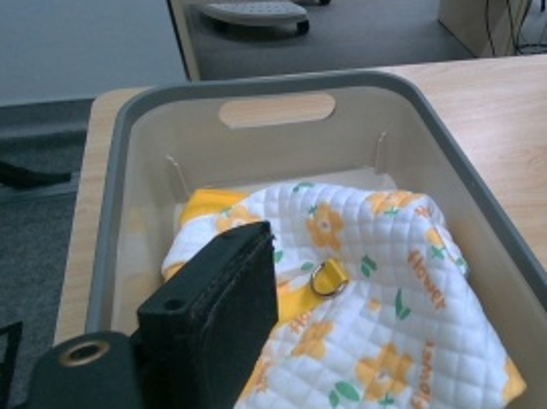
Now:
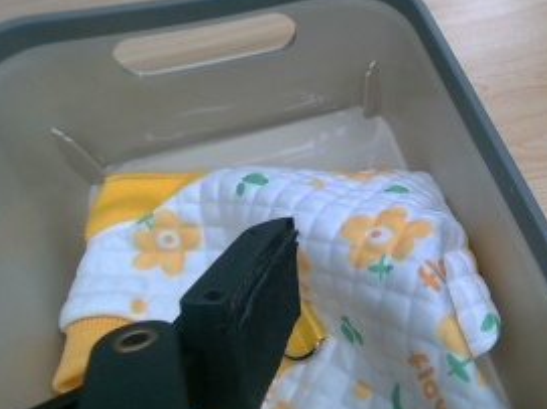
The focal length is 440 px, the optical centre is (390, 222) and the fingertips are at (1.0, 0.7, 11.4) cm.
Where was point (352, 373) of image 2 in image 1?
[367, 297]
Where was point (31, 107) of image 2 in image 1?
[161, 139]
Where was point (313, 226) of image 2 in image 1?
[347, 200]
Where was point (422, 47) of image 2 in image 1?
[421, 119]
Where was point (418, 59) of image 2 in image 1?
[415, 124]
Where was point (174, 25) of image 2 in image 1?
[262, 94]
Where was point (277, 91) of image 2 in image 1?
[317, 149]
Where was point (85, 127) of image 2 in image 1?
[188, 159]
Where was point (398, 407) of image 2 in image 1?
[399, 306]
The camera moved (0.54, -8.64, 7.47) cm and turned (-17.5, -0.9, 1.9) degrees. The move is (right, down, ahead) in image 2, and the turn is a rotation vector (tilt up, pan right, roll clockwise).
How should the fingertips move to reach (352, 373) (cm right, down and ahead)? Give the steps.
In image 1: (367, 297)
Lens distortion: small
Corrected for the turn = (367, 297) rotated by (17.5, 0.9, -1.9) degrees = (374, 162)
Parallax in y = 162 - 373 = -211 px
Pixels from centre = 162 - 222 = -60 px
Depth = (focal length · move down - pixels from centre · move ahead) / parallax = (440 · (-8.64) - (-60) · 7.47) / (-211) = (-3801.6 - (-448.2)) / (-211) = -3353.4 / (-211) = 15.9 cm
Right of the camera = (x - centre x) · depth / focal length = (352 - 390) · 15.9 / 440 = -1.4 cm
Down from the camera = (y - centre y) · depth / focal length = (373 - 222) · 15.9 / 440 = 5.5 cm
Offset = (right, down, depth) - fingertips = (-1.4, 5.5, 15.9) - (1.0, 0.7, 11.4) = (-2.4, 4.8, 4.5) cm
Between the fingers? no
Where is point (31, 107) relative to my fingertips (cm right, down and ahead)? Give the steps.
In image 1: (161, 139)
Lens distortion: small
Corrected for the turn = (161, 139) rotated by (17.5, 0.9, -1.9) degrees = (140, -3)
Parallax in y = -3 - 107 = -110 px
Pixels from centre = -3 - 222 = -225 px
Depth = (focal length · move down - pixels from centre · move ahead) / parallax = (440 · (-8.64) - (-225) · 7.47) / (-110) = (-3801.6 - (-1680.75)) / (-110) = -2120.85 / (-110) = 19.3 cm
Right of the camera ≈ -15.9 cm
Down from the camera ≈ -5.1 cm
Offset = (right, down, depth) - fingertips = (-15.9, -5.1, 19.3) - (1.0, 0.7, 11.4) = (-16.9, -5.8, 7.9) cm
Between the fingers? no
